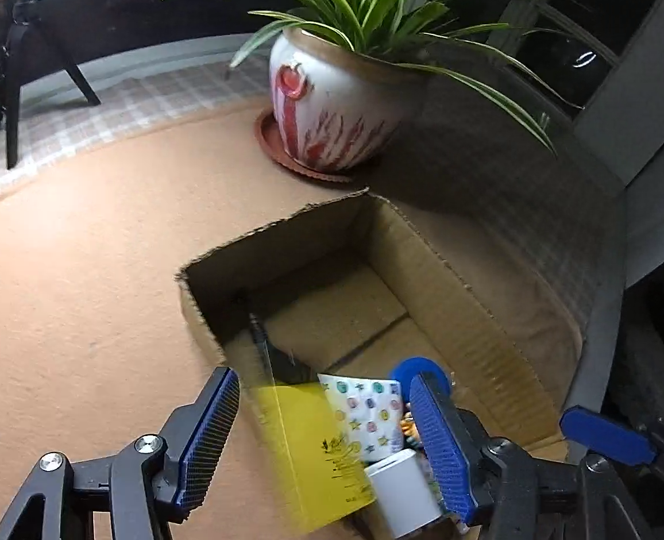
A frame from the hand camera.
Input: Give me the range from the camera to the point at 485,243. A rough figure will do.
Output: 16 inches from the camera.
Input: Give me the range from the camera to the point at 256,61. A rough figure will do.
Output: 20 inches from the camera.
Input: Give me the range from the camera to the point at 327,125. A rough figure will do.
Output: 12 inches from the camera.
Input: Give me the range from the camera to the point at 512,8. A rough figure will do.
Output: 39 inches from the camera.
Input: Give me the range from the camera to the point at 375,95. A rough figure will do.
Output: 11 inches from the camera.
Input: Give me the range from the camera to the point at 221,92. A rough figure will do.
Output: 17 inches from the camera.
